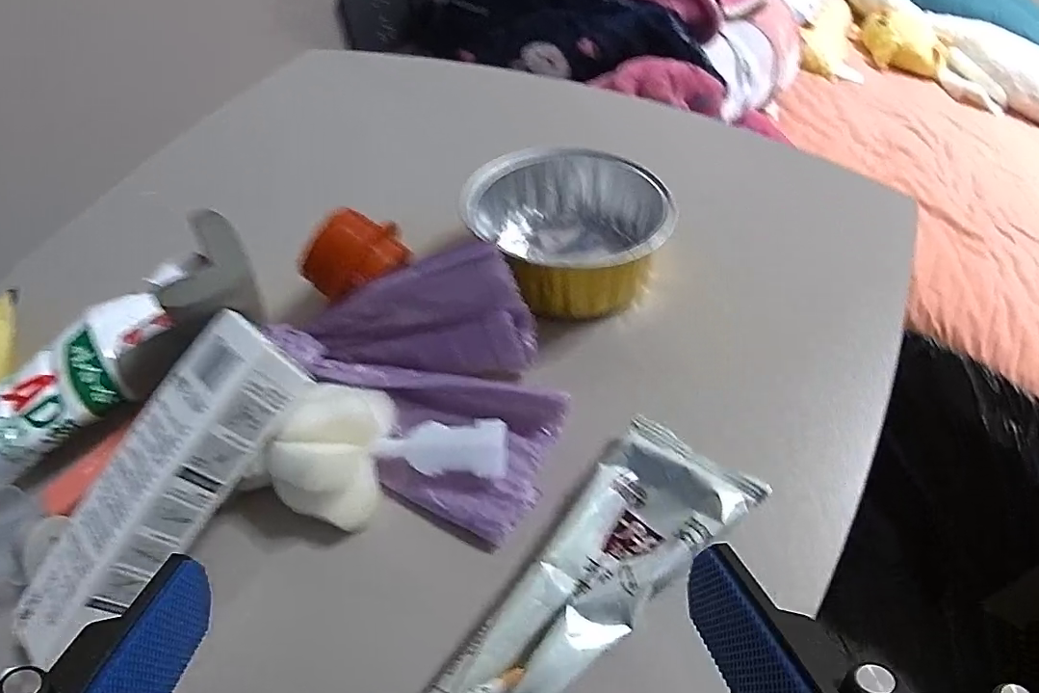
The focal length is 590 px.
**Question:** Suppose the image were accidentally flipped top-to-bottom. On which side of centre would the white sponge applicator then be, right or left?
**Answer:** left

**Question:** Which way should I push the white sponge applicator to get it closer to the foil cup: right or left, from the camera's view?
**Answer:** right

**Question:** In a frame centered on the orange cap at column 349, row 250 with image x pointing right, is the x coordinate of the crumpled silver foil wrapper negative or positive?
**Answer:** positive

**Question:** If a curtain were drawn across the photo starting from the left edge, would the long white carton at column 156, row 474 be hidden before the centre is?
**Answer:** yes

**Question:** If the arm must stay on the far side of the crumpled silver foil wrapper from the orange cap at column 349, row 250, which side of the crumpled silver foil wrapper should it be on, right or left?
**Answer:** right

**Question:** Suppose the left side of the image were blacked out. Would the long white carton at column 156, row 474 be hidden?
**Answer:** yes

